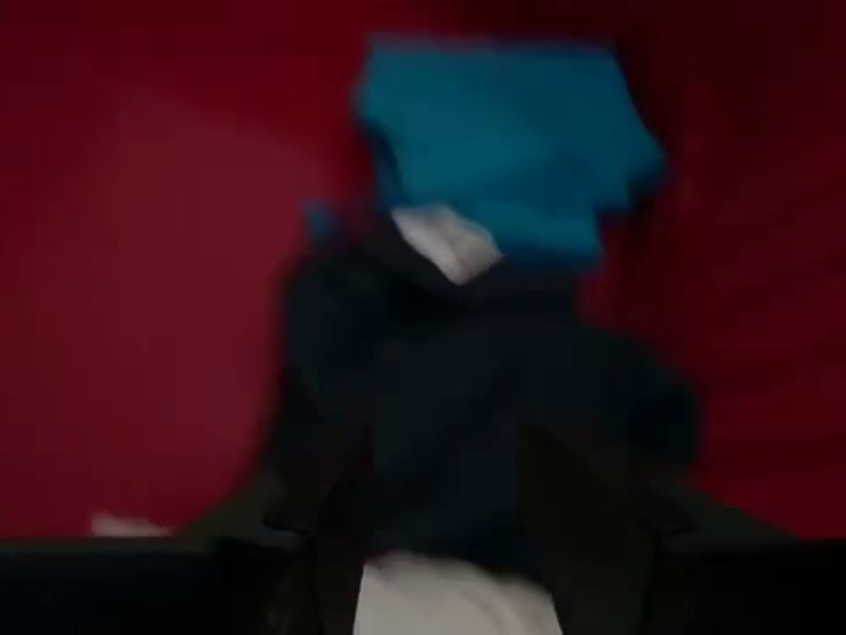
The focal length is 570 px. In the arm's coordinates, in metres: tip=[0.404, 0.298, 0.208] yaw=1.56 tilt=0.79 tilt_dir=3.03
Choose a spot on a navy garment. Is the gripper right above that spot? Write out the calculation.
Navy garment: pixel (455, 378)
Going straight down, the gripper lands at: (398, 511)
Gap right in the picture ≈ 0.023 m
Gap up in the picture ≈ 0.054 m
Picture right, in the arm's axes = (cos(yaw), sin(yaw)) = (cos(1.56), sin(1.56)) = (0.011, 1.000)
Picture up, in the arm's axes = (-sin(yaw), cos(yaw)) = (-1.000, 0.011)
Move = gap right * picture right + gap up * picture up = 0.023 * (0.011, 1.000) + 0.054 * (-1.000, 0.011) = (-0.054, 0.024) m
Goal = tip + move = (0.404, 0.298) + (-0.054, 0.024) = (0.350, 0.322) m
Distance to move = sqrt((-0.054)^2 + 0.024^2) = 0.059 m
Lined up (within 0.02 m)? 0.059 >= 0.02, so no
